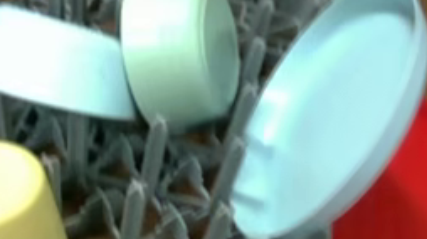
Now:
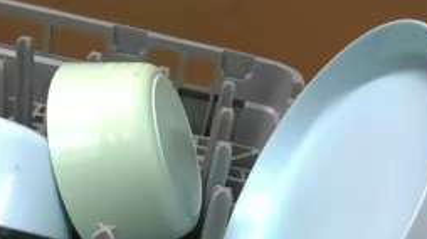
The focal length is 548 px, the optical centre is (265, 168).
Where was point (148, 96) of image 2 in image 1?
[199, 12]
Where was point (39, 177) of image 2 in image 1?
[115, 77]
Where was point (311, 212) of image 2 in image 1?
[319, 110]
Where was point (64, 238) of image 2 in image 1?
[131, 115]
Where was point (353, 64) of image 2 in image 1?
out of view
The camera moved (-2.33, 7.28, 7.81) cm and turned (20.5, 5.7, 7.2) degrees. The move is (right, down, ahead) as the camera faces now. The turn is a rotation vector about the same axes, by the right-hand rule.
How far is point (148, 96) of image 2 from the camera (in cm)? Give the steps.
In image 1: (199, 12)
Lens distortion: small
Without the rotation = (199, 12) rotated by (-20.5, -5.7, -7.2) degrees = (139, 224)
Parallax in y = 224 - 96 = 128 px
Pixels from centre = 224 - 168 = 56 px
Depth = (focal length * move down - pixels from centre * move ahead) / parallax = (548 * 7.28 - 56 * 7.81) / 128 = (3989.44 - 437.36) / 128 = 3552.08 / 128 = 27.8 cm
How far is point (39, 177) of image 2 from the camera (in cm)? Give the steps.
In image 1: (115, 77)
Lens distortion: small
Without the rotation = (115, 77) rotated by (-20.5, -5.7, -7.2) degrees = (54, 299)
Parallax in y = 299 - 177 = 122 px
Pixels from centre = 299 - 168 = 131 px
Depth = (focal length * move down - pixels from centre * move ahead) / parallax = (548 * 7.28 - 131 * 7.81) / 122 = (3989.44 - 1023.11) / 122 = 2966.33 / 122 = 24.3 cm
